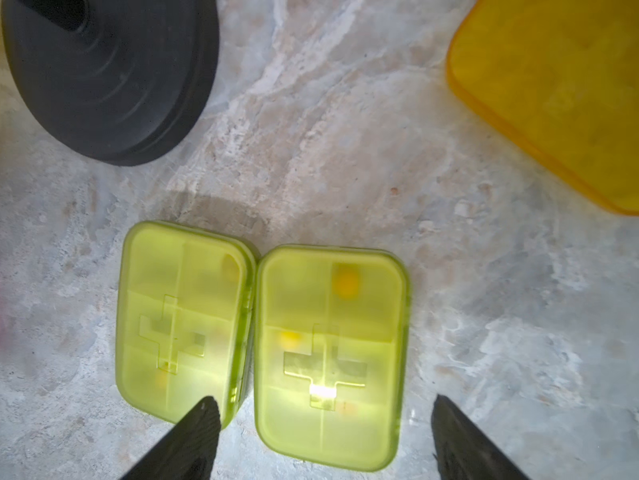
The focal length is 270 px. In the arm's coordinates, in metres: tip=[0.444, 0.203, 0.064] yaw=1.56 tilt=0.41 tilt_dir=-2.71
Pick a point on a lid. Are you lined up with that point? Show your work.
Lid: pixel (333, 295)
Going straight down, the gripper lands at: (334, 365)
Error right in the picture: about 0.000 m
Error up in the picture: about 0.031 m
Picture right, in the arm's axes = (cos(yaw), sin(yaw)) = (cos(1.56), sin(1.56)) = (0.011, 1.000)
Picture up, in the arm's axes = (-sin(yaw), cos(yaw)) = (-1.000, 0.011)
Move = error right * picture right + error up * picture up = 0.000 * (0.011, 1.000) + 0.031 * (-1.000, 0.011) = (-0.031, 0.000) m
Goal = tip + move = (0.444, 0.203) + (-0.031, 0.000) = (0.413, 0.203) m
Distance to move = sqrt((-0.031)^2 + 0.000^2) = 0.031 m
Lined up (within 0.02 m)? 0.031 >= 0.02, so no
